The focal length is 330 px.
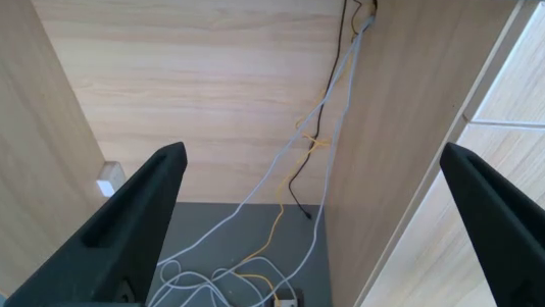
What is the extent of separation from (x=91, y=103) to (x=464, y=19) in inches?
35.86

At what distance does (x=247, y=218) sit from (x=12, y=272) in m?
0.636

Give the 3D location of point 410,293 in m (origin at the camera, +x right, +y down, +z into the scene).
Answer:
(0.279, 0.282, 0.676)

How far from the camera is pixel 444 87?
1.425ft

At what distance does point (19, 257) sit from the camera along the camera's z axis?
76.5 centimetres

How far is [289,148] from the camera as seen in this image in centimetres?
105.6

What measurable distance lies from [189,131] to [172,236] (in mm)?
380

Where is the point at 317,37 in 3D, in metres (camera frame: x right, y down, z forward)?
(0.107, -0.267, 0.815)

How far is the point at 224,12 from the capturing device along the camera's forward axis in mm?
793

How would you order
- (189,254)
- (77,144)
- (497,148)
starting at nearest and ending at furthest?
1. (497,148)
2. (77,144)
3. (189,254)

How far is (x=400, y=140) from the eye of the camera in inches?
22.05

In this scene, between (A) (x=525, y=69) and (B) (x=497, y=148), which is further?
(B) (x=497, y=148)

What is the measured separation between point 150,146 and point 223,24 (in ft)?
1.506

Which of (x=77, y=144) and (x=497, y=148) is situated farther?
(x=77, y=144)

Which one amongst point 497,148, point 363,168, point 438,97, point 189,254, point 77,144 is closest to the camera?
point 497,148

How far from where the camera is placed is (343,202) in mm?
935

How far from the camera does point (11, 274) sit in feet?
2.449

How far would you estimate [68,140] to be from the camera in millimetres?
918

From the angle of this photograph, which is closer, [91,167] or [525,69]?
[525,69]

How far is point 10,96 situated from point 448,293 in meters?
0.947

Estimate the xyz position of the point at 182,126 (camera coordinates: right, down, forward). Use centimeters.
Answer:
(-25.5, -7.2, 101.6)

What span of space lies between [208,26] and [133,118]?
14.33 inches

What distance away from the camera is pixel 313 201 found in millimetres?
1223
